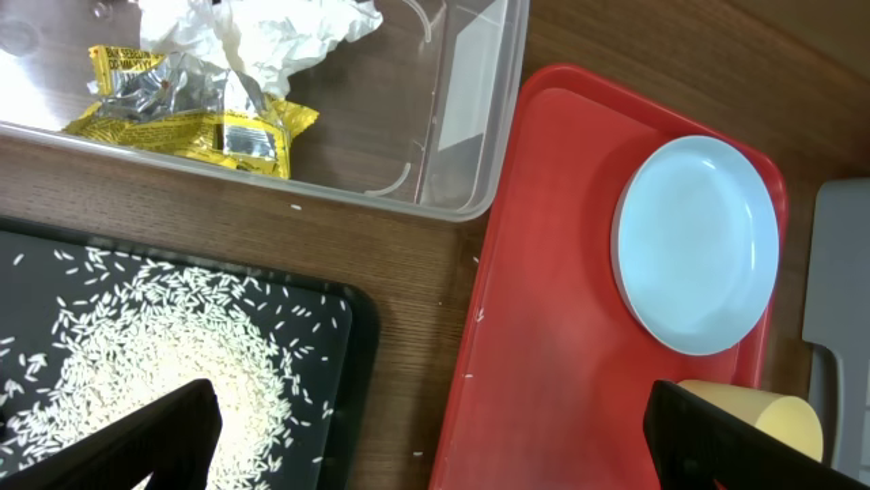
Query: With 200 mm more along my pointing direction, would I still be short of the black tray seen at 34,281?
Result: No
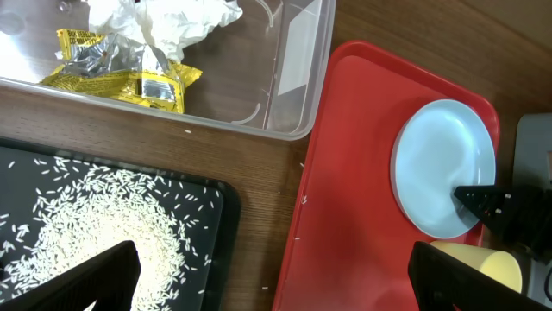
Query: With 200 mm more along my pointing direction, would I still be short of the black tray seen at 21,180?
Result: No
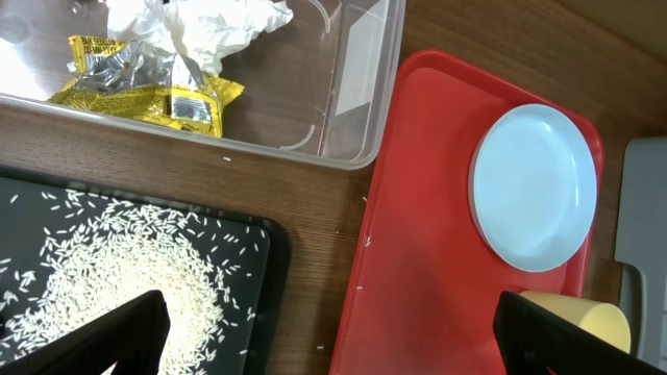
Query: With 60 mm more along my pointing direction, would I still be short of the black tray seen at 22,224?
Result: Yes
